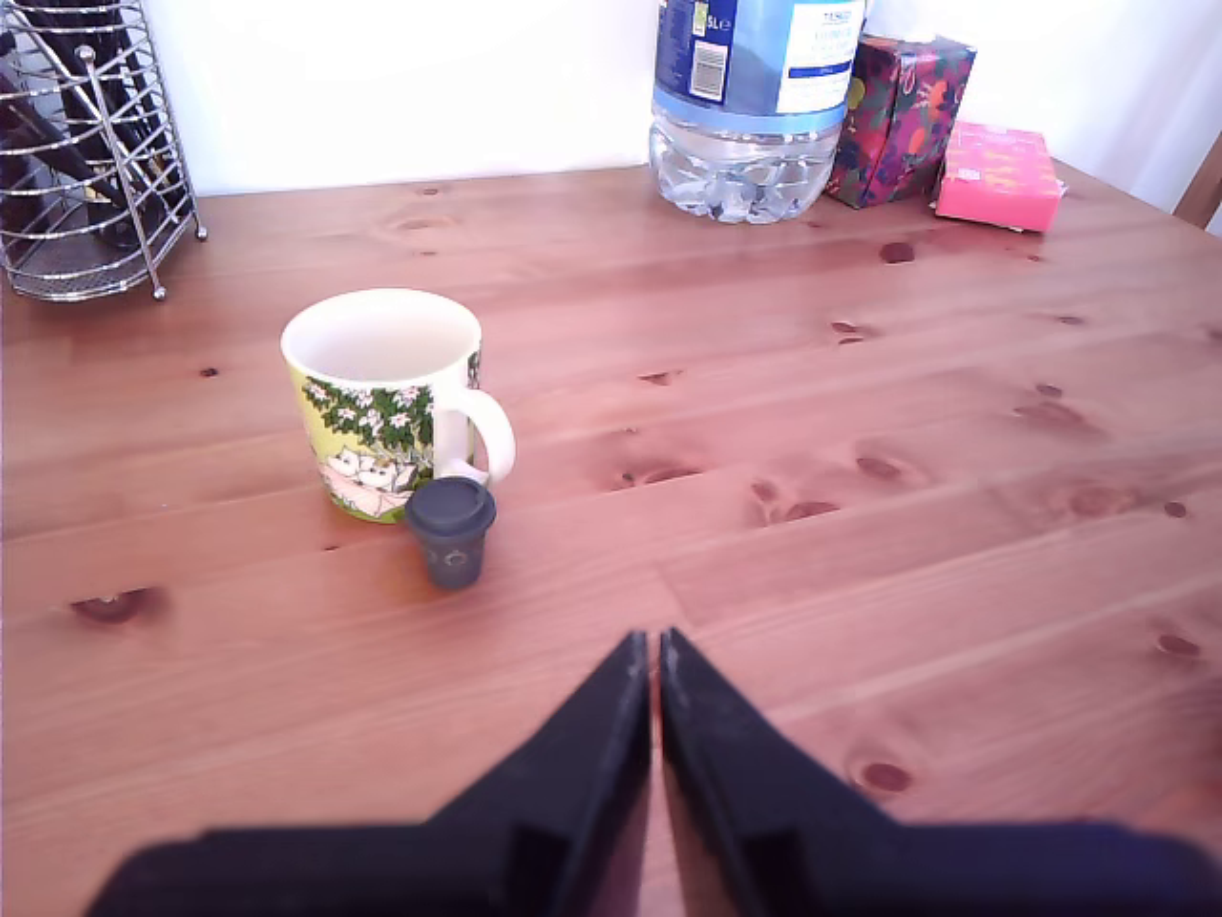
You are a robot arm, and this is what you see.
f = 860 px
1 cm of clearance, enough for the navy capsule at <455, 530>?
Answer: No.
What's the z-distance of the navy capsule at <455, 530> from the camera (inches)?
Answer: 12.2 in from the camera.
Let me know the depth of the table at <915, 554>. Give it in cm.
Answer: 37.6 cm, roughly.
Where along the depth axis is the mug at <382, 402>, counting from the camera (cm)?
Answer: 31.7 cm from the camera.
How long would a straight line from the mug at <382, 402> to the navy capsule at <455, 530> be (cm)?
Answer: About 5.5 cm.
